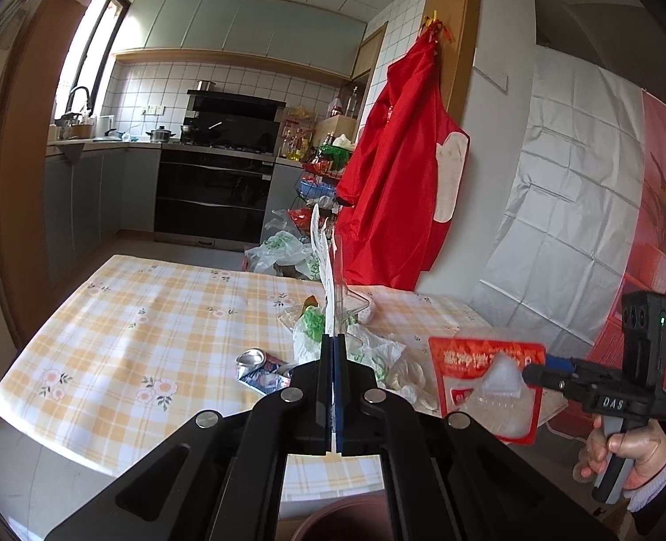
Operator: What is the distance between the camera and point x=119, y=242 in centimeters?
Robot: 160.3 centimetres
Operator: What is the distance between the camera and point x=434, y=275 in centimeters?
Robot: 91.4 centimetres
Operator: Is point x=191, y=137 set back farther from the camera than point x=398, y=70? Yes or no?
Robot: yes
